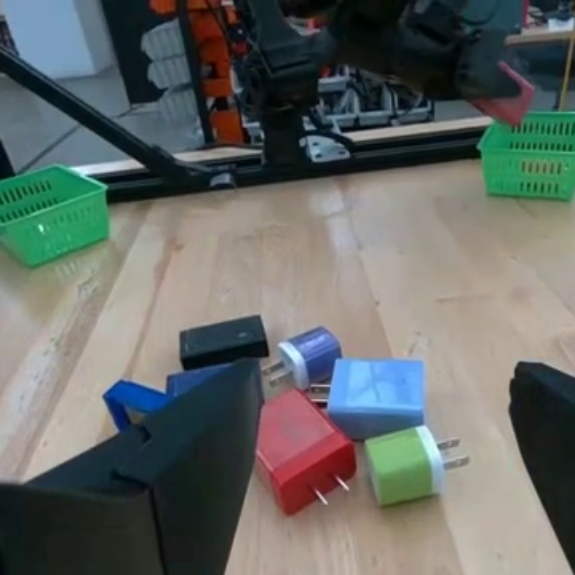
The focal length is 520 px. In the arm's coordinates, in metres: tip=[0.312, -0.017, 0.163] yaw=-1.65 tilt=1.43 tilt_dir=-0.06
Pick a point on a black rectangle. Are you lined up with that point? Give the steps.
Black rectangle: at (224, 339)
Spot straight below the gripper: below the image
Offset right in the image ≈ -0.104 m
Offset up in the image ≈ 0.220 m
Image right, in the arm's axes = (cos(yaw), sin(yaw)) = (cos(-1.65), sin(-1.65)) = (-0.079, -0.997)
Image up, in the arm's axes = (-sin(yaw), cos(yaw)) = (0.997, -0.079)
Move = offset right · image right + offset up · image up = -0.104 · (-0.079, -0.997) + 0.220 · (0.997, -0.079) = (0.228, 0.086) m
Target = tip + move = (0.312, -0.017) + (0.228, 0.086) = (0.540, 0.069) m
Length of the move = √(0.228² + 0.086²) = 0.244 m
Lined up (within 0.02 m)? 0.244 ≥ 0.02, so no
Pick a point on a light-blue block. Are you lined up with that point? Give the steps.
Light-blue block: at (376, 393)
Spot straight below the gripper: below the image
Offset right in the image ≈ 0.000 m
Offset up in the image ≈ 0.143 m
Image right, in the arm's axes = (cos(yaw), sin(yaw)) = (cos(-1.65), sin(-1.65)) = (-0.079, -0.997)
Image up, in the arm's axes = (-sin(yaw), cos(yaw)) = (0.997, -0.079)
Move = offset right · image right + offset up · image up = 0.000 · (-0.079, -0.997) + 0.143 · (0.997, -0.079) = (0.143, -0.011) m
Target = tip + move = (0.312, -0.017) + (0.143, -0.011) = (0.455, -0.028) m
Length of the move = √(0.143² + (-0.011)²) = 0.143 m
Lined up (within 0.02 m)? 0.143 ≥ 0.02, so no
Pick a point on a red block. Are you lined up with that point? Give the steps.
Red block: at (304, 451)
Spot straight below the gripper: below the image
Offset right in the image ≈ -0.040 m
Offset up in the image ≈ 0.106 m
Image right, in the arm's axes = (cos(yaw), sin(yaw)) = (cos(-1.65), sin(-1.65)) = (-0.079, -0.997)
Image up, in the arm's axes = (-sin(yaw), cos(yaw)) = (0.997, -0.079)
Move = offset right · image right + offset up · image up = -0.040 · (-0.079, -0.997) + 0.106 · (0.997, -0.079) = (0.109, 0.032) m
Target = tip + move = (0.312, -0.017) + (0.109, 0.032) = (0.421, 0.015) m
Length of the move = √(0.109² + 0.032²) = 0.114 m
Lined up (within 0.02 m)? 0.114 ≥ 0.02, so no
